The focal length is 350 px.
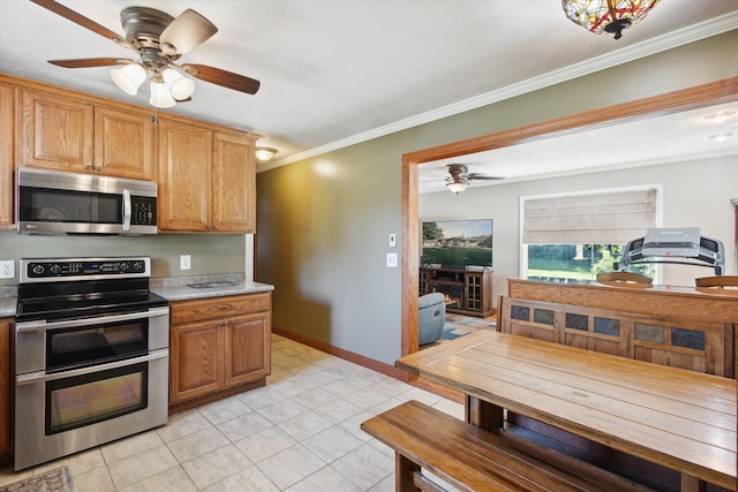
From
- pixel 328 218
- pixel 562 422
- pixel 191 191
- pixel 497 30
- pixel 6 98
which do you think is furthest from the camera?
pixel 328 218

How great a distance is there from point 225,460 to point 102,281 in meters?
1.64

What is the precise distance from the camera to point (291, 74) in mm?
2389

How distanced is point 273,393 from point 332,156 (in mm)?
2595

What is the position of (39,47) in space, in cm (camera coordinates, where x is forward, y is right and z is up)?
(203, -191, 115)

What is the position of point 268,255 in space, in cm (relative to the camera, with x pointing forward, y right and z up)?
(512, -148, -14)

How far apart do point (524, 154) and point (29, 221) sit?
489 centimetres

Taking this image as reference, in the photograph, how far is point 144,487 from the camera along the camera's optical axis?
6.23ft

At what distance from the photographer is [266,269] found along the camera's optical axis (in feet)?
17.0

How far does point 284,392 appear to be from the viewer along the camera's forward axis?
122 inches

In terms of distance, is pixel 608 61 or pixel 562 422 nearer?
pixel 562 422

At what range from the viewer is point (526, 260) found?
6230 mm

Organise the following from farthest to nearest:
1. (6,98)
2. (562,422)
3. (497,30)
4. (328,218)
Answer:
(328,218) > (6,98) > (497,30) > (562,422)

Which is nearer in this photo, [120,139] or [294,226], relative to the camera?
[120,139]

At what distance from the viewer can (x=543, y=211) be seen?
5.94m

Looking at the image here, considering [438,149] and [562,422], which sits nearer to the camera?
[562,422]

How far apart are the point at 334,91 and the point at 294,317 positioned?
9.85 ft

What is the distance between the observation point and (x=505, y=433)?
5.92 ft

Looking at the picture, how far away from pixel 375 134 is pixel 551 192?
12.2 ft

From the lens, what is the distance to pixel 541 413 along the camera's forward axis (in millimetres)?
1246

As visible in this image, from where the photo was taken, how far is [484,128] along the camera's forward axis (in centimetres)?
277

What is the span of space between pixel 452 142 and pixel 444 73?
705mm

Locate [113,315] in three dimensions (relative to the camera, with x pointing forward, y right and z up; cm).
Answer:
(230, -168, -45)
